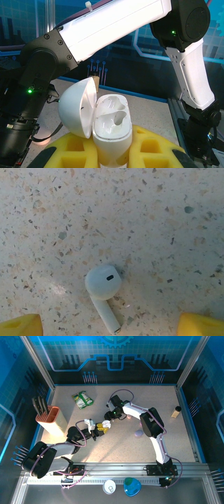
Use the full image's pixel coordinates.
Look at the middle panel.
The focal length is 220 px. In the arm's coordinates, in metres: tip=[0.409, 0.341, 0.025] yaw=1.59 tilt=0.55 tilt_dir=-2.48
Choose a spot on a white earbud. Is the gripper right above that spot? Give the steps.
White earbud: pixel (103, 289)
Where the gripper would land: (116, 318)
Error right in the image ≈ -0.004 m
Error up in the image ≈ 0.015 m
Image right, in the arm's axes = (cos(yaw), sin(yaw)) = (cos(1.59), sin(1.59)) = (-0.019, 1.000)
Image up, in the arm's axes = (-sin(yaw), cos(yaw)) = (-1.000, -0.019)
Move = error right * image right + error up * image up = -0.004 * (-0.019, 1.000) + 0.015 * (-1.000, -0.019) = (-0.015, -0.004) m
Target = tip + move = (0.409, 0.341) + (-0.015, -0.004) = (0.394, 0.337) m
Length of the move = sqrt((-0.015)^2 + (-0.004)^2) = 0.016 m
Lined up (within 0.02 m)? 0.016 < 0.02, so yes
